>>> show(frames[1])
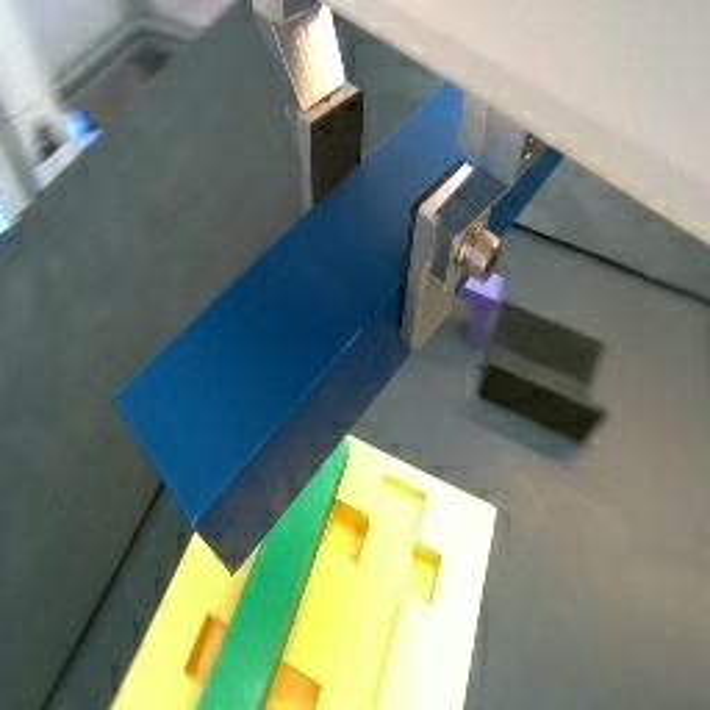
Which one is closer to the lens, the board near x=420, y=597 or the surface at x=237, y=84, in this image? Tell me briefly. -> The board near x=420, y=597.
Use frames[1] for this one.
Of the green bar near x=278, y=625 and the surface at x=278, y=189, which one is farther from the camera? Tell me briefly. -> The surface at x=278, y=189 is deeper.
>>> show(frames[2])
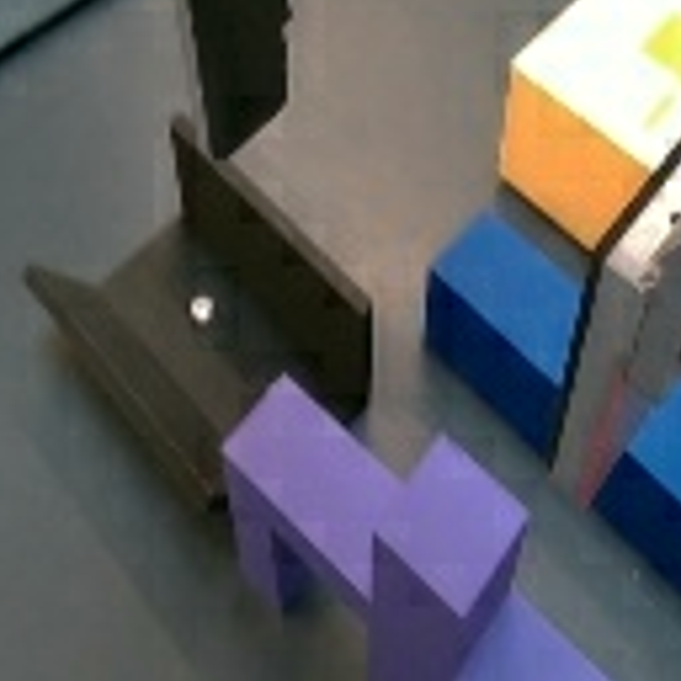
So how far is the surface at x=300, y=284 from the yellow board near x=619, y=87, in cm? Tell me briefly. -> It's about 15.8 centimeters.
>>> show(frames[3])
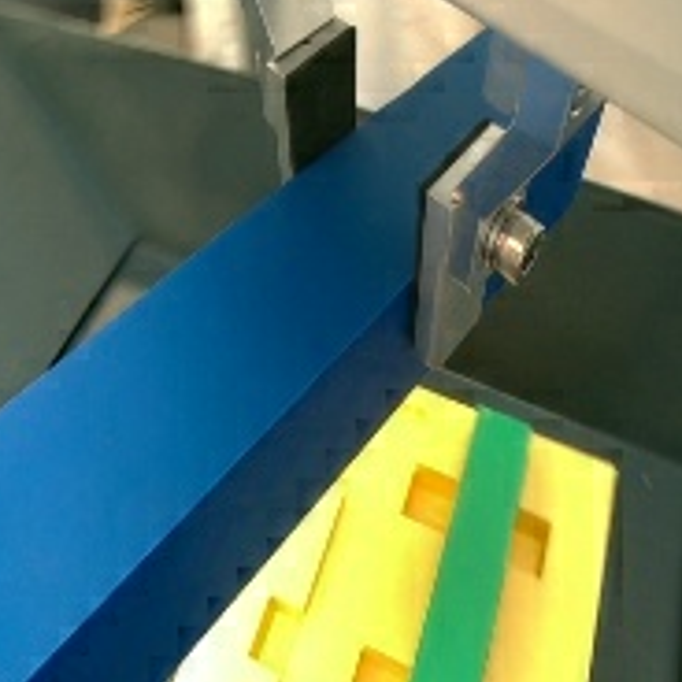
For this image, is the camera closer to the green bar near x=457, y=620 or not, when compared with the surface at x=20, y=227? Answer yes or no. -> yes
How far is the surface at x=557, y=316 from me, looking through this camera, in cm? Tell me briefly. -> The surface at x=557, y=316 sits about 43.3 centimeters away.
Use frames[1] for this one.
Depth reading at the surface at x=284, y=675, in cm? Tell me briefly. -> Somewhere near 33.5 centimeters.
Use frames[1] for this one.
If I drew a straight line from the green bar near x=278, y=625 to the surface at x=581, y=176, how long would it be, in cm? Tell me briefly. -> Estimated: 55.6 centimeters.
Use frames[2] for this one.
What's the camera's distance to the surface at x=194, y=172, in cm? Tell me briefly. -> About 37.3 centimeters.
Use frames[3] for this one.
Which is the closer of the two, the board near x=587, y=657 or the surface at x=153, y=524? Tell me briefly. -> The surface at x=153, y=524 is in front.
